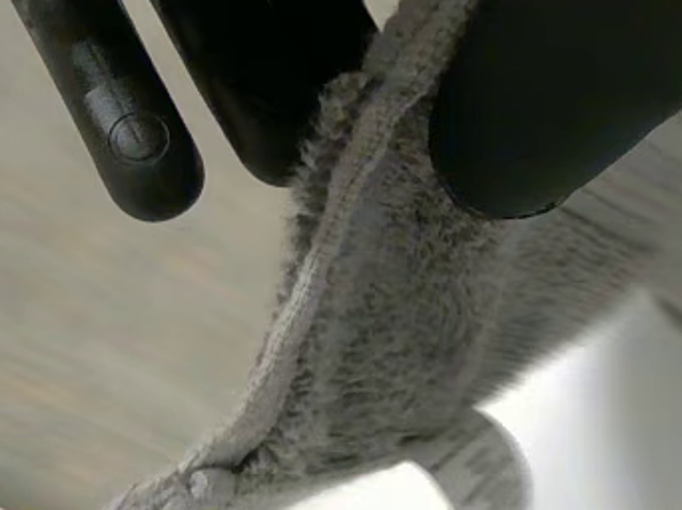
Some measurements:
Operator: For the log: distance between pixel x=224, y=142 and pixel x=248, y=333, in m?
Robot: roughly 0.181 m
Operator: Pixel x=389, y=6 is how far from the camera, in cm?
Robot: roughly 73.4 cm
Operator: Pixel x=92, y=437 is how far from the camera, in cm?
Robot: roughly 72.3 cm
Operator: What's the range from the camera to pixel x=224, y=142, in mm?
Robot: roughly 708 mm
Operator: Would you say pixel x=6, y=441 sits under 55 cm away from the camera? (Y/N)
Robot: N
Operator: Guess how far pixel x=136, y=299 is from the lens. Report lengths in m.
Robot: roughly 0.712 m
